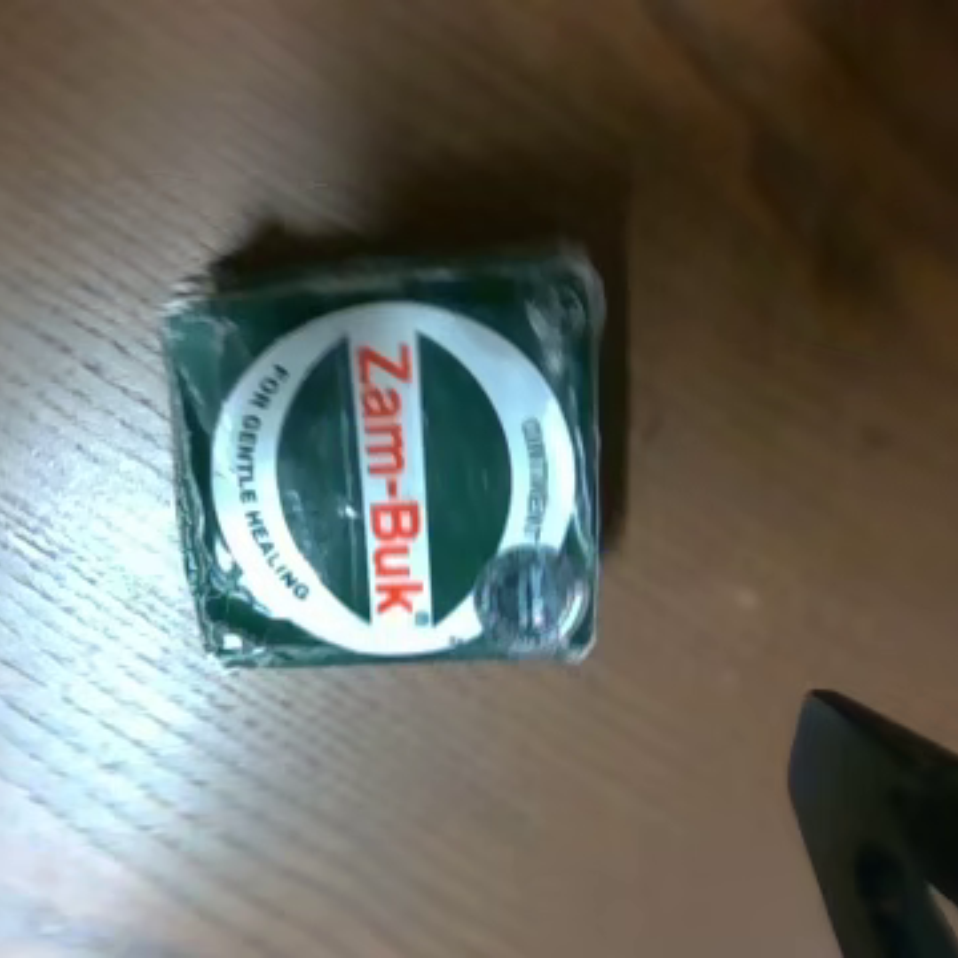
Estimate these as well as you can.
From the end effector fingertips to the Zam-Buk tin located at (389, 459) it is 1.9 inches.
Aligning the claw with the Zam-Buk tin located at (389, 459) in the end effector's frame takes 0.1 inches to the right and 0.9 inches up.
